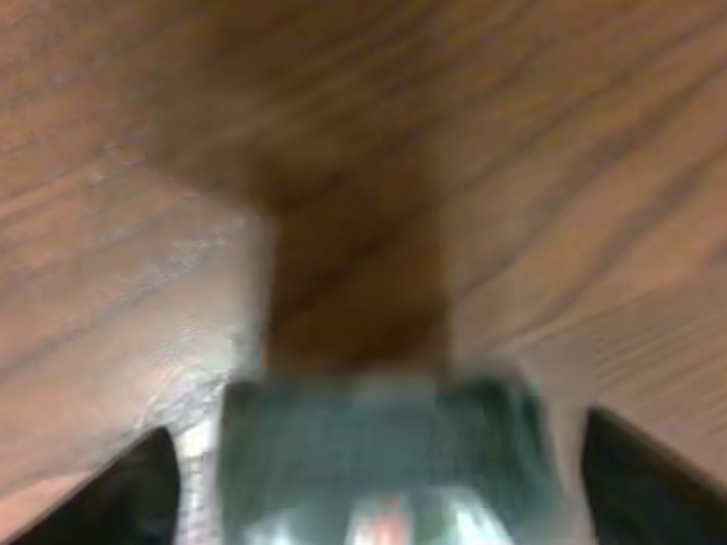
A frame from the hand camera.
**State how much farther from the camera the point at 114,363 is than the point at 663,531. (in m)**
It's 0.085 m farther away.

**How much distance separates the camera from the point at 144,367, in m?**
Depth: 0.156 m.

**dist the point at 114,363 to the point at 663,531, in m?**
~0.135 m

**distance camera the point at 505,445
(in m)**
The point at 505,445 sits about 0.156 m away.

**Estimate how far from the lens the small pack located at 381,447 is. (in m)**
Its depth is about 0.148 m.

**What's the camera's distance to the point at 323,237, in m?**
Roughly 0.151 m.

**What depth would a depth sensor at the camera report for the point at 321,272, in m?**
Around 0.153 m.

